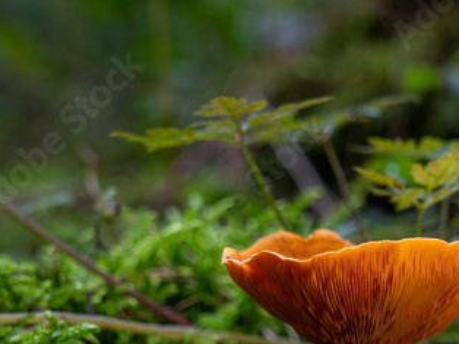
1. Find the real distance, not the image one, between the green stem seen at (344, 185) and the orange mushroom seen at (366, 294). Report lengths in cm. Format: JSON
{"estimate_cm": 5.4}
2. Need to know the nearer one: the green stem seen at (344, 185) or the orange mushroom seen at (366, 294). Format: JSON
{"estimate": "orange mushroom"}
